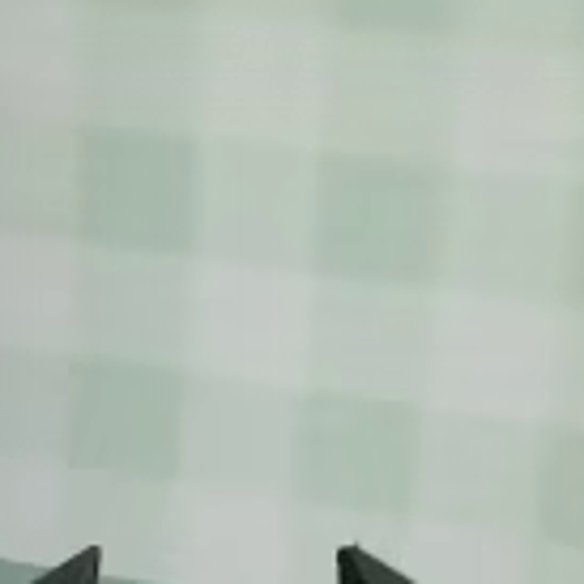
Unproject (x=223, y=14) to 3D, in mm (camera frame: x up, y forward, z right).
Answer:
(92, 336, -23)

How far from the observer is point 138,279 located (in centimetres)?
33.9

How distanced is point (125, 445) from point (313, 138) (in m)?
0.12

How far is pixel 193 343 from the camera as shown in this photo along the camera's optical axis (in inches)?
13.39

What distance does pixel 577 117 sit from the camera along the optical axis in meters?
0.34

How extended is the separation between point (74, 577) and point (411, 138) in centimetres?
21.2

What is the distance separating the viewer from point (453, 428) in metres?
0.34

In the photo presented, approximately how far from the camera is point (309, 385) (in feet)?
1.12

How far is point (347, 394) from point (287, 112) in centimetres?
9.8

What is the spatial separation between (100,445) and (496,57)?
0.19 meters

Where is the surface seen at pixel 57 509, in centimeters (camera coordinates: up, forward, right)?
(-7.9, 34.4, -8.5)

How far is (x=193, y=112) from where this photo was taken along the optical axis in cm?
33.8

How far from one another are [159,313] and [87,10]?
0.10 meters

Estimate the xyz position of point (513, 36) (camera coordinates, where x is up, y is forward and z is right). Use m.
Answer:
(0.083, 0.336, 0.072)

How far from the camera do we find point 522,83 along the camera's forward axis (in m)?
0.34

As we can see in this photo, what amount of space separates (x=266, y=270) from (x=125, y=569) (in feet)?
0.39

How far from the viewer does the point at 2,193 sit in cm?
34.0

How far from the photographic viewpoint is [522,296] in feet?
1.11
